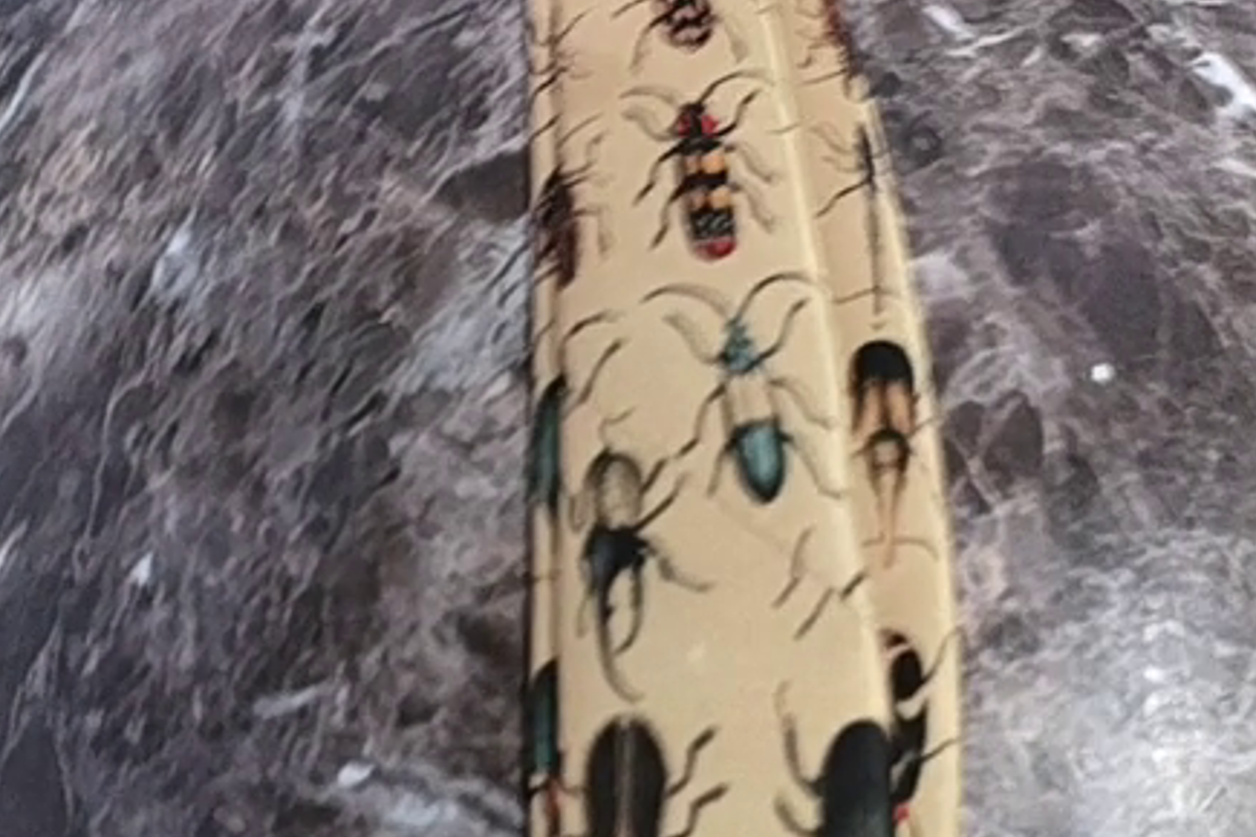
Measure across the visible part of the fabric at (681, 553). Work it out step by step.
Real size ~ 5.2 cm
Endpoints: (532, 555), (948, 550)
Apparent size = sqrt((948 - 532)**2 + (555 - 550)**2) = 416 px
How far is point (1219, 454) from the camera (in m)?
0.118
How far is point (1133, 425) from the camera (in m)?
0.121
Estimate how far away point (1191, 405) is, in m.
0.121
